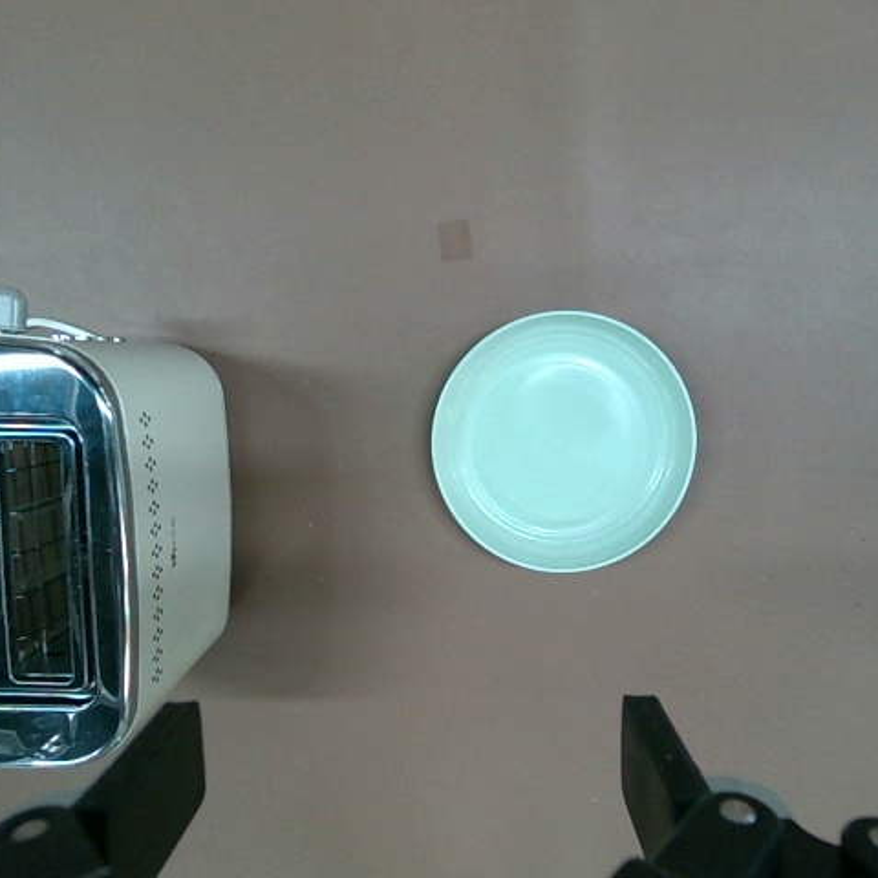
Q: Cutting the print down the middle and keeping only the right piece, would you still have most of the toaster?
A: no
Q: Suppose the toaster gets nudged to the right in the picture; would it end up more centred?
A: yes
